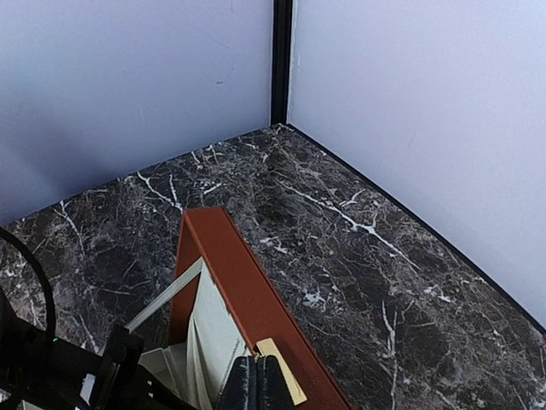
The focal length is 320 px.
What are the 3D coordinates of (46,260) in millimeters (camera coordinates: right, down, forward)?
(-351, 88, 410)

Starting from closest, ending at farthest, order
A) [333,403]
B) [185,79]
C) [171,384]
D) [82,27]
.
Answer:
[333,403], [171,384], [82,27], [185,79]

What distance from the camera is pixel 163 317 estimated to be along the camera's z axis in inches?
14.45

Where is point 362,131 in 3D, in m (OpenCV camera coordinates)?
(0.172, -0.141, 0.593)

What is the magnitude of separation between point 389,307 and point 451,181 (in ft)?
0.752

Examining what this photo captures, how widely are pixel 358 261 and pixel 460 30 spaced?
0.366 meters

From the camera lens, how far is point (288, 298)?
1.319 feet

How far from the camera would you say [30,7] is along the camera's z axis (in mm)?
340

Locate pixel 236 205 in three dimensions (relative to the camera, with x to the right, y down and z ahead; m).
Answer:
(-0.060, 0.001, 0.527)

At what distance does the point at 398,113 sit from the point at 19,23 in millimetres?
650

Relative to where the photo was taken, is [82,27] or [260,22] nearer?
[82,27]

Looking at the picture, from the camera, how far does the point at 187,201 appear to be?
529mm

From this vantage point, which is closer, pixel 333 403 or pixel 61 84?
pixel 333 403

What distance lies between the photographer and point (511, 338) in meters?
0.349

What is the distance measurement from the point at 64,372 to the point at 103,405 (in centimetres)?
3.8

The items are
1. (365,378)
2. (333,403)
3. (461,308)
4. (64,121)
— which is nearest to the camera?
(333,403)

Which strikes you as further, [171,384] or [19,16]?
[19,16]

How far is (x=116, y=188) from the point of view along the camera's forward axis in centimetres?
54.6

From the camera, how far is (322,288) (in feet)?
1.363

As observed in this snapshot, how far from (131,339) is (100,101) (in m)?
0.474

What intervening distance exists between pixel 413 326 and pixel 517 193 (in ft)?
0.792

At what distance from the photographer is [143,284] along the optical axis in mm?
402

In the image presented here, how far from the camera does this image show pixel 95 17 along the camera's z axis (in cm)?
42.0
